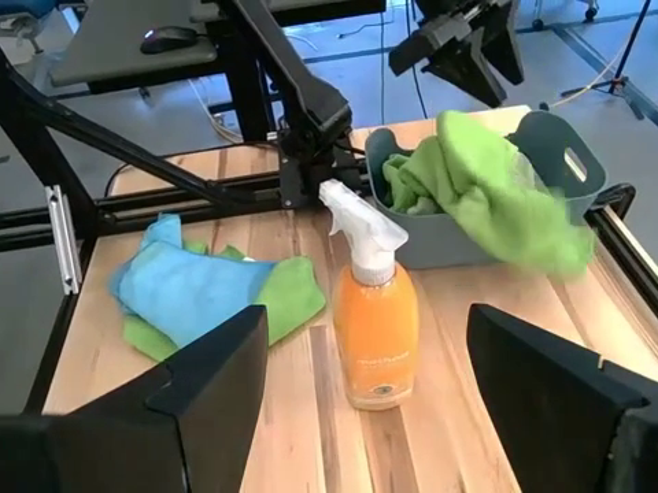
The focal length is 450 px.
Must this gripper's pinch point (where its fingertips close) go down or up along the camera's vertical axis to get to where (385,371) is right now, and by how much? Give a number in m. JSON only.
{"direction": "down", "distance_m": 0.097}

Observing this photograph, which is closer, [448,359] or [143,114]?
[448,359]

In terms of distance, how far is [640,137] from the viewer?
7.013 feet

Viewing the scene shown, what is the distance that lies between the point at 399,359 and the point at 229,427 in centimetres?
33.6

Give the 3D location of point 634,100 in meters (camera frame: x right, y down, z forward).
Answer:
(1.643, -0.787, 2.356)

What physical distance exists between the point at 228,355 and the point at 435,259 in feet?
1.718

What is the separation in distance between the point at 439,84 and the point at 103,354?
2.566 m

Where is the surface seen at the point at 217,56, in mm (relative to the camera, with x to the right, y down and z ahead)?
(-248, -422, 984)

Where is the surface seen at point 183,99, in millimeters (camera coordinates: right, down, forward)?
(-885, -895, 2691)

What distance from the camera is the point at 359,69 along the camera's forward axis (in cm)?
285.8

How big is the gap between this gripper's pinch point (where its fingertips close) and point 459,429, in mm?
404

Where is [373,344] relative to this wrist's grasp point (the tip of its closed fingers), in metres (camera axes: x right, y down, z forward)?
(0.027, 0.065, 0.268)

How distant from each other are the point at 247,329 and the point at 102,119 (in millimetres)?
2966

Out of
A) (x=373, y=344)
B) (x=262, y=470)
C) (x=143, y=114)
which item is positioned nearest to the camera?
(x=373, y=344)

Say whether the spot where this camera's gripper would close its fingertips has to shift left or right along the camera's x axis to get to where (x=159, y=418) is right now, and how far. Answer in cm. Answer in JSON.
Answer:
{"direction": "left", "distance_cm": 3.3}

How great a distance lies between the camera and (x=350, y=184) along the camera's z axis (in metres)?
0.647

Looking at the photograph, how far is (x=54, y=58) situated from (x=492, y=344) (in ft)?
11.342

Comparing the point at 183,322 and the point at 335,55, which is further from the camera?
the point at 335,55

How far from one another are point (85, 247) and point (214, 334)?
69.8 centimetres

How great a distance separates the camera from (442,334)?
0.531m

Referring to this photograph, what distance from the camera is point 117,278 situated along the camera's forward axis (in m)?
0.579

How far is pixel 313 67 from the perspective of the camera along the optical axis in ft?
9.610

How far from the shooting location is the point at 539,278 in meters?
0.571

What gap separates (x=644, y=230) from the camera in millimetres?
1743

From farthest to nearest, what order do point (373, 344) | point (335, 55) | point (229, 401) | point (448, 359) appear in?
point (335, 55)
point (448, 359)
point (373, 344)
point (229, 401)

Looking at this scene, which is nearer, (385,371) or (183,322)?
(385,371)

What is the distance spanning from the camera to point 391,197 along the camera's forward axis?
60.5 centimetres
